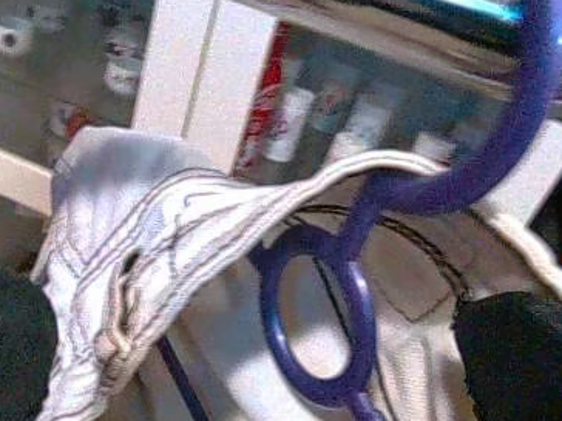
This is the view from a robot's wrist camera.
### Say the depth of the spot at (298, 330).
5 inches

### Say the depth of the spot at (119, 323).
5 inches

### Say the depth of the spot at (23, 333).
3 inches

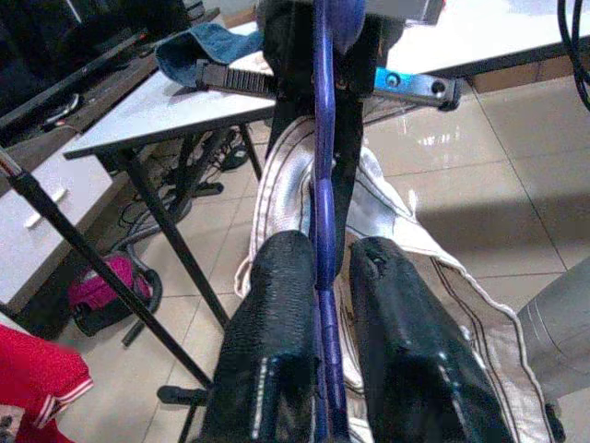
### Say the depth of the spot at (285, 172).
6 inches

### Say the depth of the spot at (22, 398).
15 inches

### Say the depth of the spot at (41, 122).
47 inches

